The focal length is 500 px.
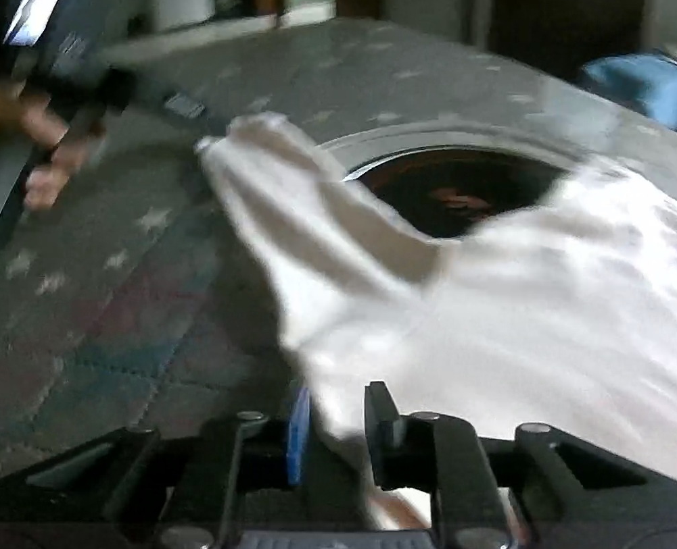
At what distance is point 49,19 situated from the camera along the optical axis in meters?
0.246

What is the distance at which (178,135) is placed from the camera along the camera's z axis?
42.7 centimetres

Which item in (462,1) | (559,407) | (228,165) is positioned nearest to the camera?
(559,407)

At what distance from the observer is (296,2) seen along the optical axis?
3811mm

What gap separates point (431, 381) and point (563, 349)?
0.071 meters

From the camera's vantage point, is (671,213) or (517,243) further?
(671,213)

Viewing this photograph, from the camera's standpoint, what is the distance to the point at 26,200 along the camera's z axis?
0.274 meters

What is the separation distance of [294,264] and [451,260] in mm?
86

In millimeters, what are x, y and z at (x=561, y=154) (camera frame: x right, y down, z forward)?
(196, -105, 403)

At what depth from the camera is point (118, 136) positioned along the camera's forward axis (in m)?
0.430

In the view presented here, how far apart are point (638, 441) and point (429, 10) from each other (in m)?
2.812

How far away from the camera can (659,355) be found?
0.215 m

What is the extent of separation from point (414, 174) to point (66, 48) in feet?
0.873

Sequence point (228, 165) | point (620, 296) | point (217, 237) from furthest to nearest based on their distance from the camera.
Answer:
point (228, 165) > point (217, 237) > point (620, 296)

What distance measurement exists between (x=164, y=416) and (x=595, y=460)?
17.7 cm

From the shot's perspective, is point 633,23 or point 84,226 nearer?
point 84,226

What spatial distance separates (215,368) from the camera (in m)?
0.224

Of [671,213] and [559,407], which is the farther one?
[671,213]

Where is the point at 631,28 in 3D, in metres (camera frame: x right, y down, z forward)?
(1.285, -1.078, 1.732)

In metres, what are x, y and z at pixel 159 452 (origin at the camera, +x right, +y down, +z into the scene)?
(-0.033, 0.033, 0.086)

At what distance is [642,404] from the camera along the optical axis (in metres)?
0.194

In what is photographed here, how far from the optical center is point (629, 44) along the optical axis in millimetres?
1757

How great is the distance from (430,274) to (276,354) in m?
0.092
